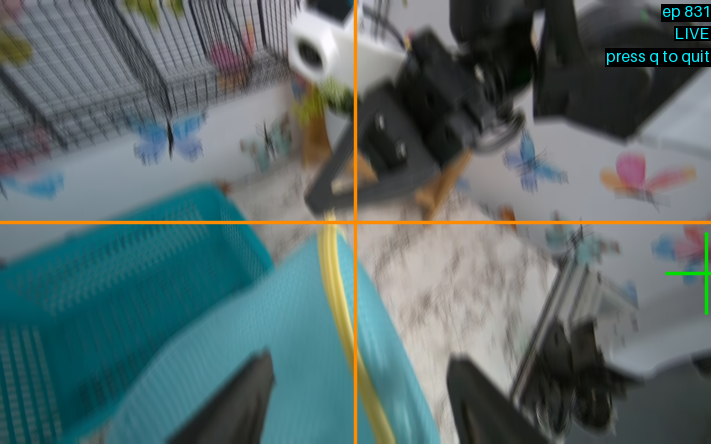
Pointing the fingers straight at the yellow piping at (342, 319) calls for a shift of 0.007m to the left and 0.001m up.
